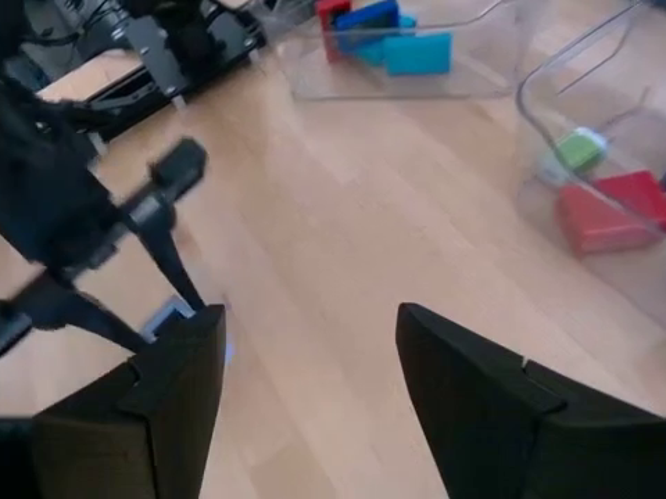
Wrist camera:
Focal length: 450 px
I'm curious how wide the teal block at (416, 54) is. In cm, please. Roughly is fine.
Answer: 4 centimetres
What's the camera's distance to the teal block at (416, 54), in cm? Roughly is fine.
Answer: 44 centimetres
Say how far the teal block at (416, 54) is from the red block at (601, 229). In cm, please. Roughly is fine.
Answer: 24 centimetres
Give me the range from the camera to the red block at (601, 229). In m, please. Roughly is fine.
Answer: 0.30 metres
